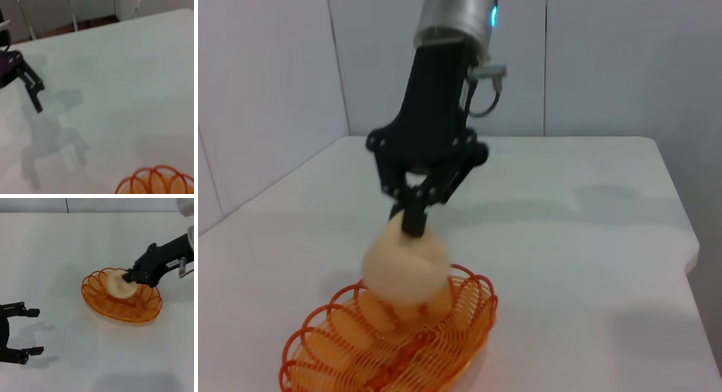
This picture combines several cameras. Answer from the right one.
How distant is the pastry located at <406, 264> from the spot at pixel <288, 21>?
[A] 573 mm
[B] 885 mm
A
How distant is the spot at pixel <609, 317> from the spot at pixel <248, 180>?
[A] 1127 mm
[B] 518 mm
B
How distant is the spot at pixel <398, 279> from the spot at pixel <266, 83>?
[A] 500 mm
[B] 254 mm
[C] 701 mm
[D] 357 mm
A
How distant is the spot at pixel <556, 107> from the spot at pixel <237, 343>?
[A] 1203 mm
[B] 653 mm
B
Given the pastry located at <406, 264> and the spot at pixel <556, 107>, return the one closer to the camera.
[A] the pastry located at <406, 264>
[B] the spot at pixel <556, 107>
A
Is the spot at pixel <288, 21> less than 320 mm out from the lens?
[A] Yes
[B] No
B
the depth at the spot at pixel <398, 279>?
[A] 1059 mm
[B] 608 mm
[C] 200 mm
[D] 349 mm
D
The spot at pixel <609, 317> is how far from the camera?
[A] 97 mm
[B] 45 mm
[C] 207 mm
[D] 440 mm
D
